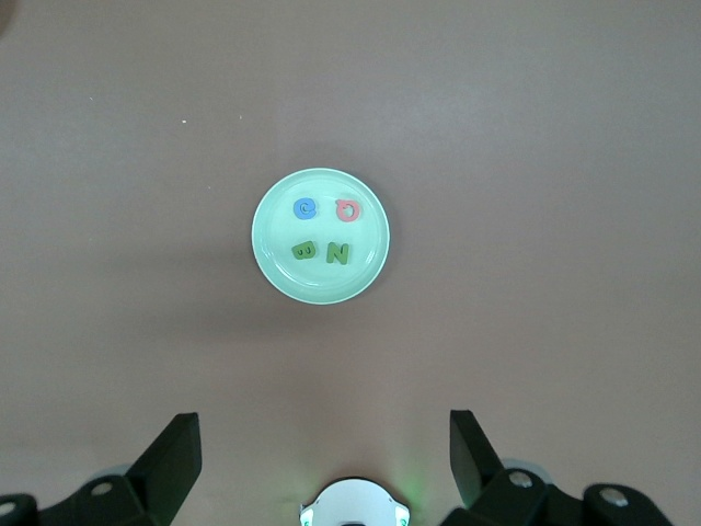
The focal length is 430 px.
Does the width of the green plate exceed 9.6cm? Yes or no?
Yes.
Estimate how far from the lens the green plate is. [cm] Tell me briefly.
About 62.9cm.
